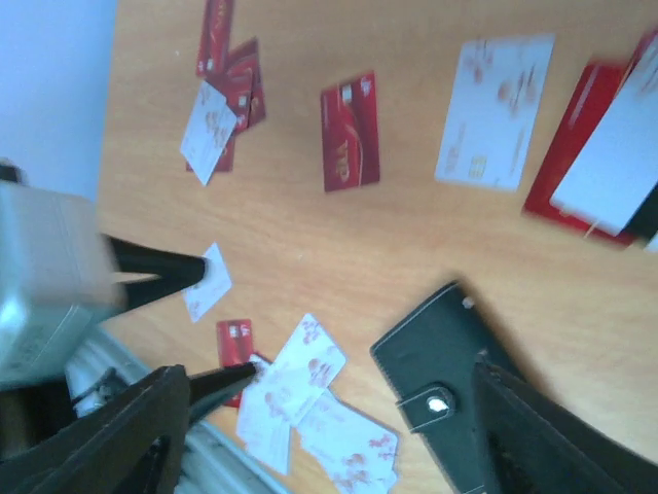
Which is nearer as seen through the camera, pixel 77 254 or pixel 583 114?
pixel 77 254

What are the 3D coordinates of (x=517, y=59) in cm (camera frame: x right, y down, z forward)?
(11.2, -10.8, 23.5)

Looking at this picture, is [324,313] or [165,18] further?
[165,18]

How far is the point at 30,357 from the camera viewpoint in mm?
123

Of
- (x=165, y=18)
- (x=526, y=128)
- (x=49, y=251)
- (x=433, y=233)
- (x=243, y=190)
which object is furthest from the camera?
(x=165, y=18)

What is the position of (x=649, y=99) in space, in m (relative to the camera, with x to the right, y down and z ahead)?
(0.154, -0.069, 0.191)

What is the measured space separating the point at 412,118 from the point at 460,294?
0.124 m

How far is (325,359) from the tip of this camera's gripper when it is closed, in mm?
239

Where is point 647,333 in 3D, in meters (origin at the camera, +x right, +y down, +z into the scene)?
(0.156, 0.044, 0.195)

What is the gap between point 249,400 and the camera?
388mm

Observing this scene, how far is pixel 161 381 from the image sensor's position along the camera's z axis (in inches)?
3.40

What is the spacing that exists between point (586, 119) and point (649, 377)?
13.2 centimetres

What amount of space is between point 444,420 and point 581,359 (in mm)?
84

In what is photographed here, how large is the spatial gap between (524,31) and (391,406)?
0.255 m

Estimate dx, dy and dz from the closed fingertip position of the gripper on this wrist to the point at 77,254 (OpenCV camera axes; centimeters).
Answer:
(-7.0, -3.1, 1.6)

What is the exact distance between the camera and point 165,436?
0.296 ft

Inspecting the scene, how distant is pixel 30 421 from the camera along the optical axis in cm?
15.3

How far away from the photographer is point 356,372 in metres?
0.308

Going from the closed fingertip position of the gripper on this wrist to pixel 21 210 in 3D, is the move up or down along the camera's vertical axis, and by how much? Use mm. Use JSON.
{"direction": "up", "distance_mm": 43}

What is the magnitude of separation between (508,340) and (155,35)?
0.545 m

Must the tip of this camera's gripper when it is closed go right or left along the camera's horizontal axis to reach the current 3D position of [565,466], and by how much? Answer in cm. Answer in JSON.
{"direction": "right", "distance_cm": 3.7}

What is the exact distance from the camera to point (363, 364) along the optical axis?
0.303 m

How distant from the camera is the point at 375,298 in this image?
0.975 feet

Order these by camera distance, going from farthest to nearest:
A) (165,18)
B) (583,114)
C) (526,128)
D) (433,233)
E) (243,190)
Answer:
1. (165,18)
2. (243,190)
3. (433,233)
4. (526,128)
5. (583,114)

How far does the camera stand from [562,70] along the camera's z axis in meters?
0.219

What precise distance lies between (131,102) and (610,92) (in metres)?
0.570

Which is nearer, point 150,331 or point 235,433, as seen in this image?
point 235,433
